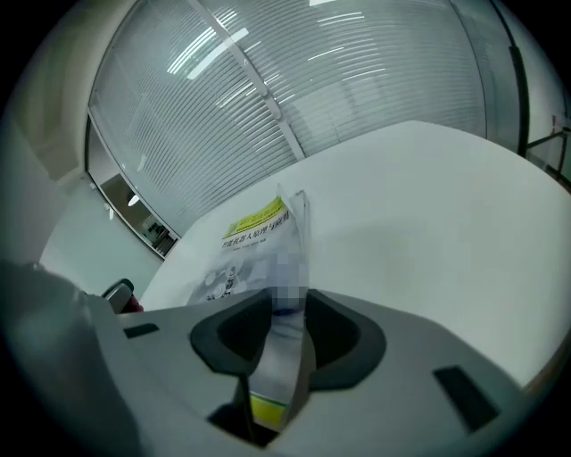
1. please estimate depth for pixel column 402, row 283
Report lengths in inches. Reply in plain English.
Pixel column 402, row 283 appears at a camera distance of 3.3 inches.
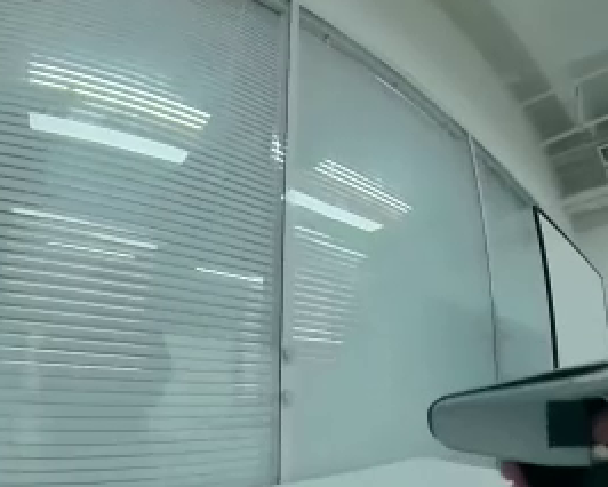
2. please estimate depth for pixel column 60, row 254
Report lengths in inches. Reply in plain English.
Pixel column 60, row 254 appears at a camera distance of 20.4 inches.
